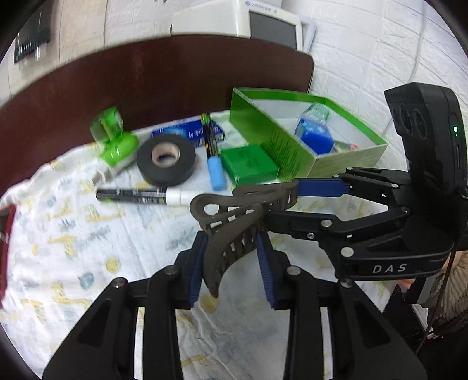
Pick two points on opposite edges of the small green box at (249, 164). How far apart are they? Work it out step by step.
Physical size: about 6.4 cm
Endpoints: (225, 169), (273, 160)
Size in the image = sqrt((273 - 225)^2 + (169 - 160)^2) = 49 px
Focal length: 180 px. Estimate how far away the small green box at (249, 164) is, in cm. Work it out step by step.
Depth = focal length * physical size / size in the image = 180 * 6.4 / 49 = 23.5 cm
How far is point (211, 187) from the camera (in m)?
0.21
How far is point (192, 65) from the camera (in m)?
0.22
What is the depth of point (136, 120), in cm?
23.2
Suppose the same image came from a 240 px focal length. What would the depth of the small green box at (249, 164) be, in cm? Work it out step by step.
Depth = focal length * physical size / size in the image = 240 * 6.4 / 49 = 31.3 cm
